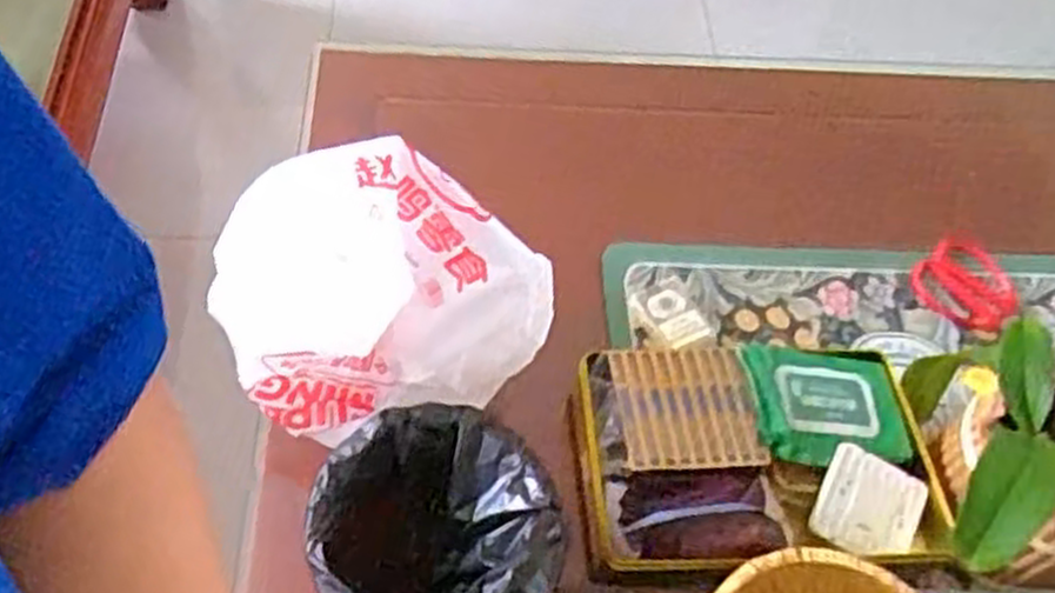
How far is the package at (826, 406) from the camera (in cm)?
86.8
